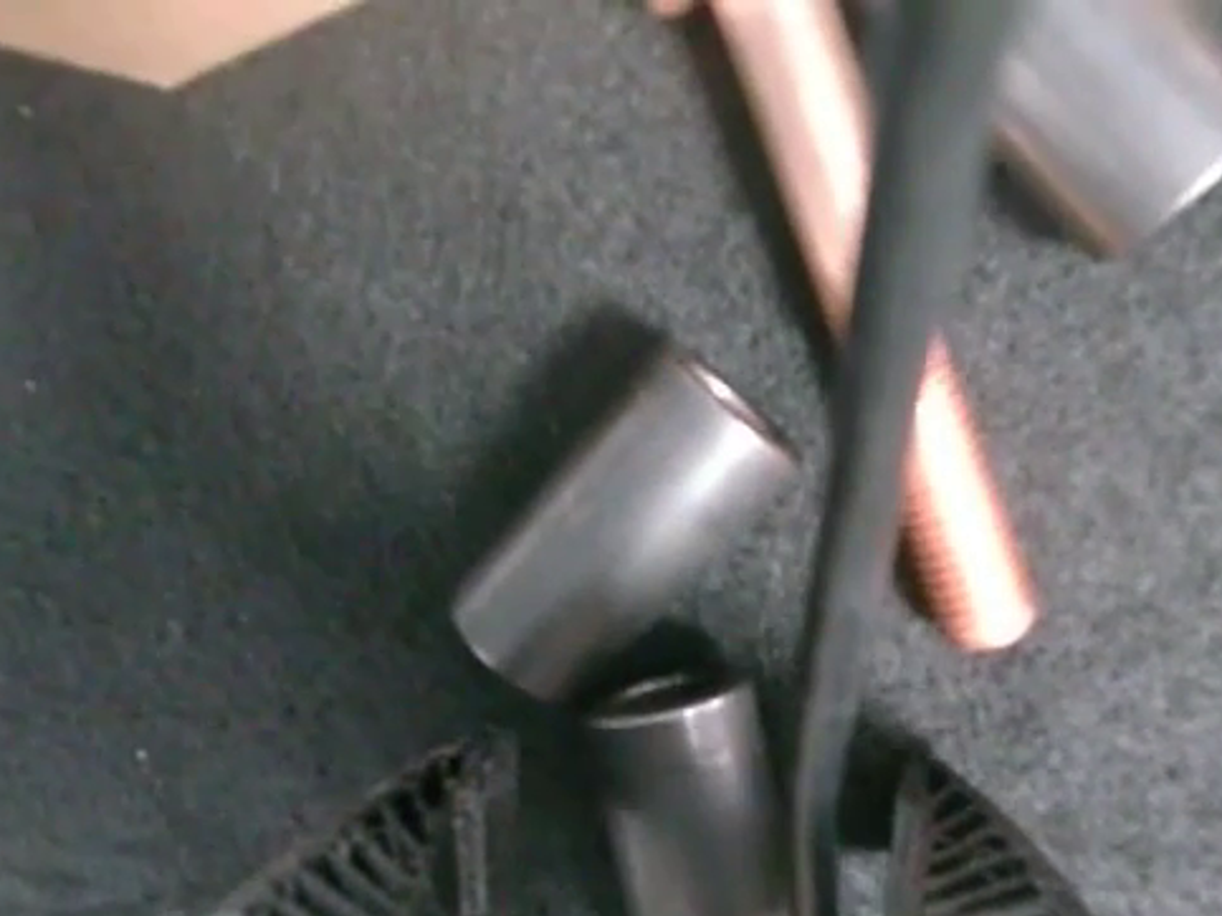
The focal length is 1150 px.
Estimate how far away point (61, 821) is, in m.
0.175
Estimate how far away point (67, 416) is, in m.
0.157
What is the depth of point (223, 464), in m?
0.151
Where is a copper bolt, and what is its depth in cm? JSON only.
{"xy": [810, 153], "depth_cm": 11.8}
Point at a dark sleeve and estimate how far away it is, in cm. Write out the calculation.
Pixel: (702, 874)
Edge pixels: (622, 872), (776, 844)
Span in pixels = √((776 − 622)² + (872 − 844)²) = 157 px
Real span ≈ 1.7 cm
Distance = focal length × real span / span in pixels = 1150 × 1.7 / 157 = 12.5 cm
